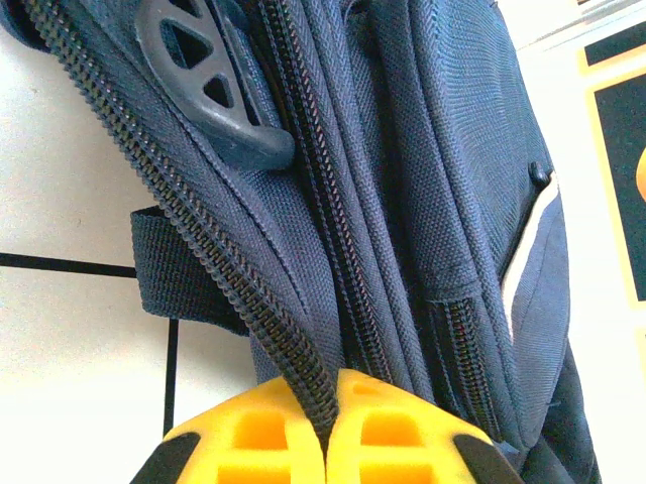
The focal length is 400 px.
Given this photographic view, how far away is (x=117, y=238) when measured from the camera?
14.6 cm

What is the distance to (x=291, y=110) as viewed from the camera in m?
0.082

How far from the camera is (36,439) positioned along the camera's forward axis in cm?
11.8

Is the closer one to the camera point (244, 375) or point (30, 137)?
point (30, 137)

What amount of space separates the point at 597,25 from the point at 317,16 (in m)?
0.696

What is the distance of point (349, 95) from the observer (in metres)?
0.087

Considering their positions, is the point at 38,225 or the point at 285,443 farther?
the point at 38,225

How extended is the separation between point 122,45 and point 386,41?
0.206ft

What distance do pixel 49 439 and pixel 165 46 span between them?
12.2cm

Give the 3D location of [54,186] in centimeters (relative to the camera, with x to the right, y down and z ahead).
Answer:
(-9.0, -2.0, 13.3)

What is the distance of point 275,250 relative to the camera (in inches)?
2.92

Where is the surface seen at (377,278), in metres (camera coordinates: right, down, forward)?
(0.012, 0.008, 0.088)

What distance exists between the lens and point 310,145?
3.26 inches

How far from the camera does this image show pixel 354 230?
85 mm

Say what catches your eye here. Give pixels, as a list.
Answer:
- dark strap (166, 267)

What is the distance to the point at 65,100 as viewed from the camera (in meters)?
0.140

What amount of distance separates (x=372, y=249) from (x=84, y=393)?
0.109 meters

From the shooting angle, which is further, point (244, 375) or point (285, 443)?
point (244, 375)
